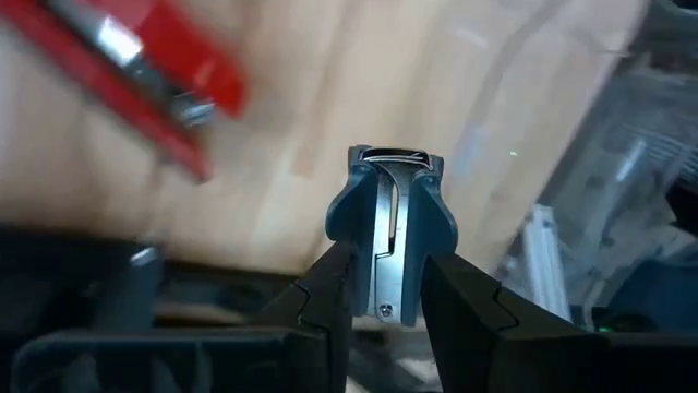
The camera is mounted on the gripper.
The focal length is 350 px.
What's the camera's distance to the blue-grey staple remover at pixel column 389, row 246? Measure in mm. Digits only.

103

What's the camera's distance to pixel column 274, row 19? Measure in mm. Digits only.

200

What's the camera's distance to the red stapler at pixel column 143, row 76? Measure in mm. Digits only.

168

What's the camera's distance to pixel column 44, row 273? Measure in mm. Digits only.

206

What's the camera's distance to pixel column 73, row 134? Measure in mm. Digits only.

198

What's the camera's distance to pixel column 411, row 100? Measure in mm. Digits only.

246

